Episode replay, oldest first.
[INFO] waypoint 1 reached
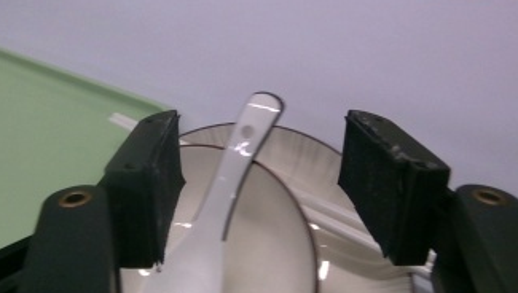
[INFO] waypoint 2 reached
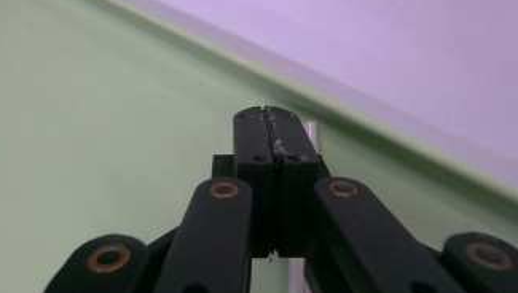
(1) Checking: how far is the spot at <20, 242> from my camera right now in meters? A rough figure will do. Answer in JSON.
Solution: {"answer_m": 0.14}
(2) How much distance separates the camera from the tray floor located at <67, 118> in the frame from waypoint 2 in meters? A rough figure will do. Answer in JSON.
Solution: {"answer_m": 0.15}
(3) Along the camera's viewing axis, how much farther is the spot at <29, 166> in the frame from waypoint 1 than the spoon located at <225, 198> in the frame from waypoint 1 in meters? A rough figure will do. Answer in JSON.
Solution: {"answer_m": 0.11}
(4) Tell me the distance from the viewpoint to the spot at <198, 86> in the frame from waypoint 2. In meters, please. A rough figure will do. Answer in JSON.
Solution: {"answer_m": 0.13}
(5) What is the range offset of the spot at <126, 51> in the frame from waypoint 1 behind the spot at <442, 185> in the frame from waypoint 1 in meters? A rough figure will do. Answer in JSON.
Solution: {"answer_m": 0.25}
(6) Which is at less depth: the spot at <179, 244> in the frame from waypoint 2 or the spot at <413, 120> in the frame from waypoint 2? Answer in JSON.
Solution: {"answer": "spot at <179, 244> in the frame from waypoint 2"}
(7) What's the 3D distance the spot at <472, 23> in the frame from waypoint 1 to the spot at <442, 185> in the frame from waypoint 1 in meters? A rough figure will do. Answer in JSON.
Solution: {"answer_m": 0.26}
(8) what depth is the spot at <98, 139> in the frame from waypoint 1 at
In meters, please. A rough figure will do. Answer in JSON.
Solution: {"answer_m": 0.27}
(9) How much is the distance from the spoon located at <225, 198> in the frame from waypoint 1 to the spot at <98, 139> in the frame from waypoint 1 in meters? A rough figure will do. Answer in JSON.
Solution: {"answer_m": 0.17}
